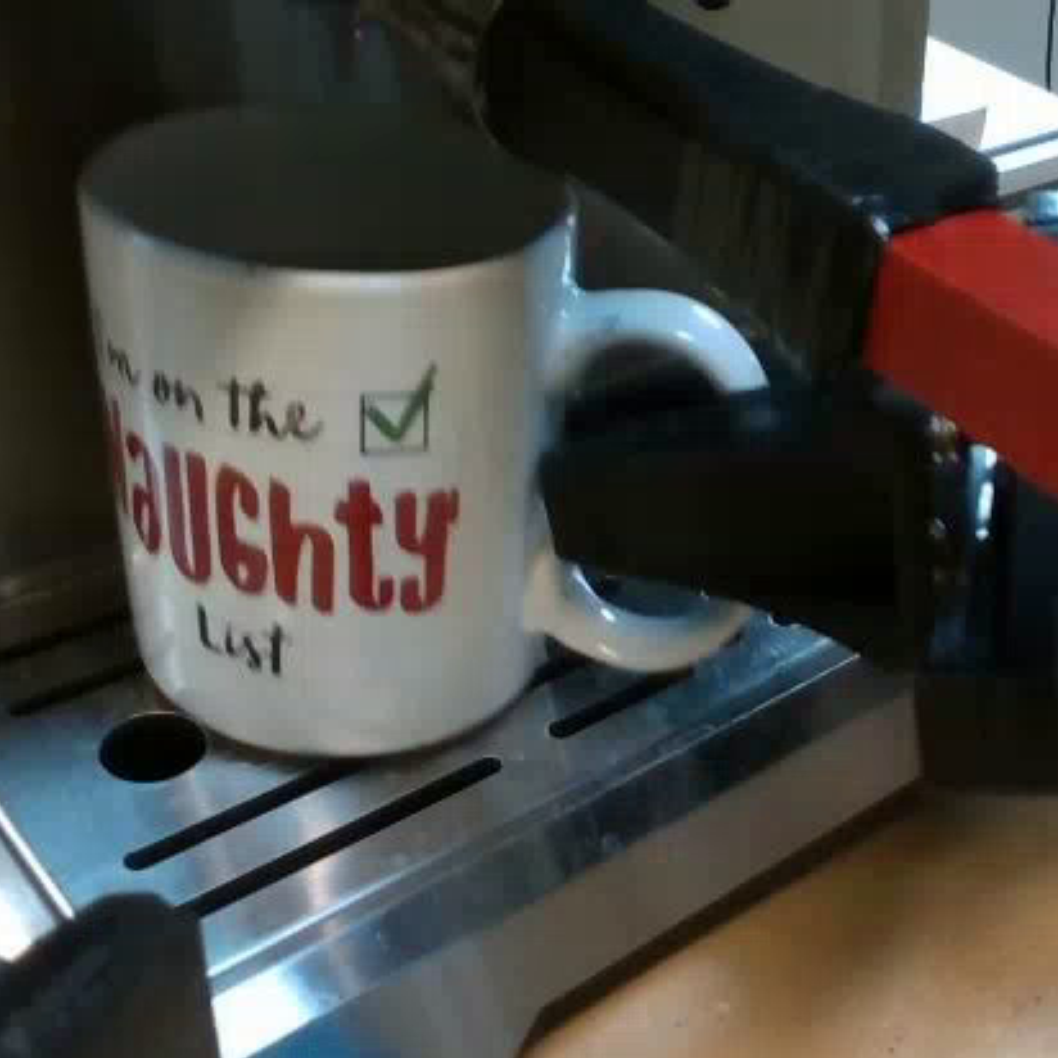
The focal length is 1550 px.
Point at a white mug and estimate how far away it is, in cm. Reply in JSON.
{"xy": [329, 437], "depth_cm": 24.9}
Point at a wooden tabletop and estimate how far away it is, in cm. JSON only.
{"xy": [946, 1028], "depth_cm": 32.8}
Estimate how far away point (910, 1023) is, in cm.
32.8
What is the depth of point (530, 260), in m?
0.251
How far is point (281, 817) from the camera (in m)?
0.278
